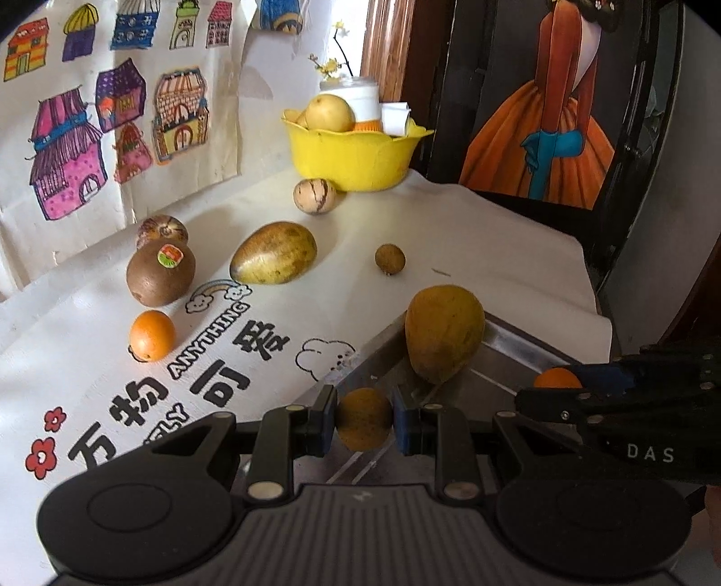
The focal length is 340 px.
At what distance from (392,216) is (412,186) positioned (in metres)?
0.13

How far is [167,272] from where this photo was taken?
0.718ft

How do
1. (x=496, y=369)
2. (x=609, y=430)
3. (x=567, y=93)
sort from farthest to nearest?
(x=567, y=93)
(x=496, y=369)
(x=609, y=430)

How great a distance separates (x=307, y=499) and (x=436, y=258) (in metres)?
0.32

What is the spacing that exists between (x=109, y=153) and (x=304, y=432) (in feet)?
1.01

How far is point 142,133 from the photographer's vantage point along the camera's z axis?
0.24 metres

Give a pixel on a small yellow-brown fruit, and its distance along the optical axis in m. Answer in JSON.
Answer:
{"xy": [364, 419], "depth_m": 0.130}

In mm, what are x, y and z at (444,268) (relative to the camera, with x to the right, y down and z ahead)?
(82, -45, 333)

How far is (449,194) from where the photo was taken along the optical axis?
500 mm

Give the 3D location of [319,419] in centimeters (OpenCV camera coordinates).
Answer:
(-1.5, 3.6, 10.8)

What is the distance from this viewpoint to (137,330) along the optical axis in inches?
7.33

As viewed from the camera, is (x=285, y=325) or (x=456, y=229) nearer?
(x=285, y=325)

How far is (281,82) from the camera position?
1.314 ft

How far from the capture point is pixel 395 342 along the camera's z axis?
0.23 m

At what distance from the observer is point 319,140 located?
1.205 ft

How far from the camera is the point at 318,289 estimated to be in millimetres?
284

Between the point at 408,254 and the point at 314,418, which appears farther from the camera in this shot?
the point at 408,254

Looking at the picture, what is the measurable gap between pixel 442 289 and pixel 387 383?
72 millimetres
